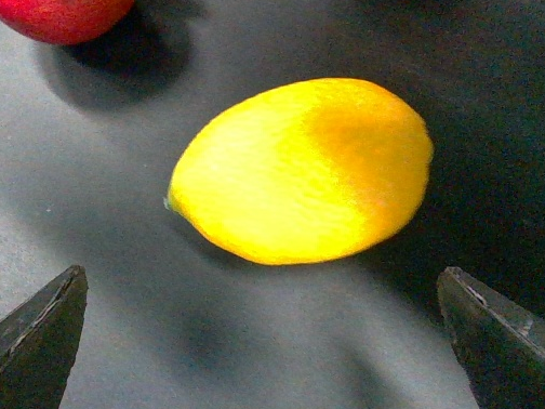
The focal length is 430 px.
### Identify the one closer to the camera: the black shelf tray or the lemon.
Looking at the black shelf tray and the lemon, the camera sits closer to the lemon.

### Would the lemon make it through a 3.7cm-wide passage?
no

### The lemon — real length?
At full length, the lemon measures close to 8.6cm.

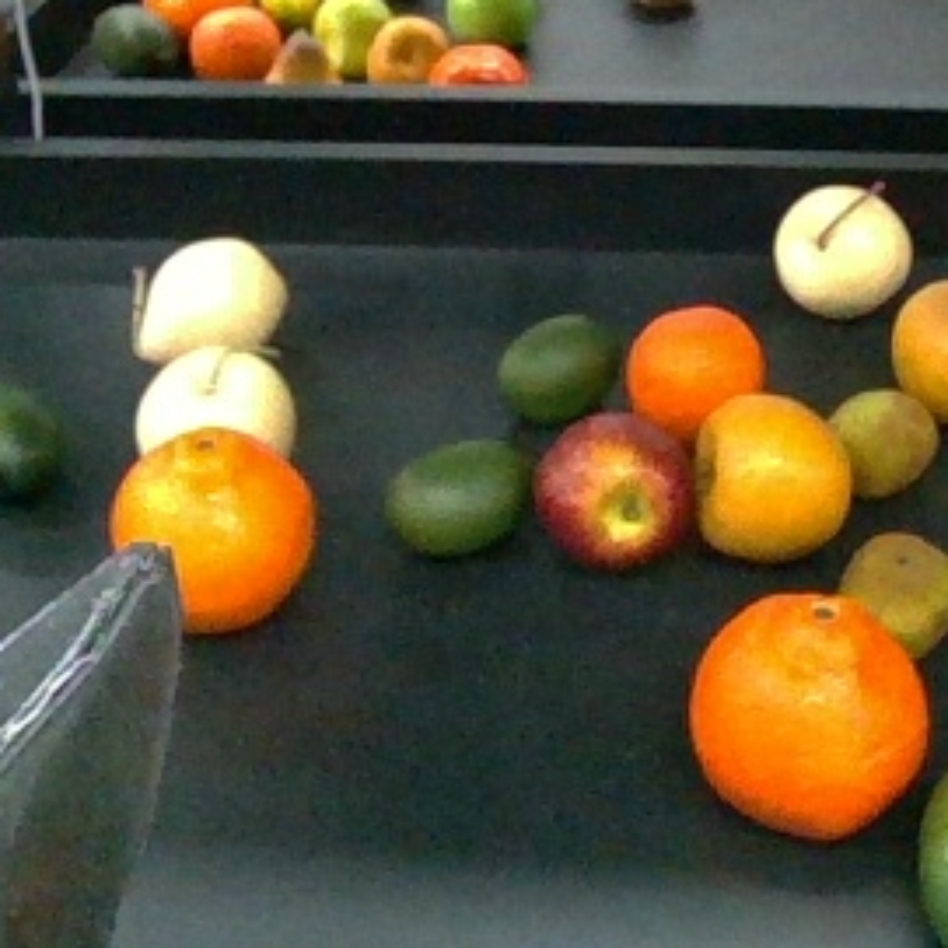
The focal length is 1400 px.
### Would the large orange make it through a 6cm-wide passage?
no

